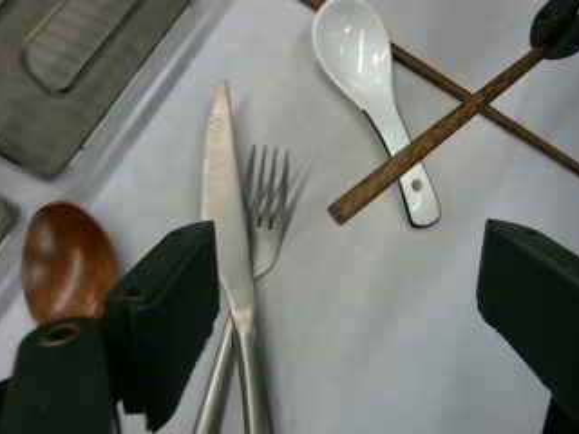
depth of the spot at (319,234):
0.197 meters.
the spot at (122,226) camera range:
0.204 meters.
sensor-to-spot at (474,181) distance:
0.202 meters.
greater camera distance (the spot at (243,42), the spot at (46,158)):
The spot at (243,42).
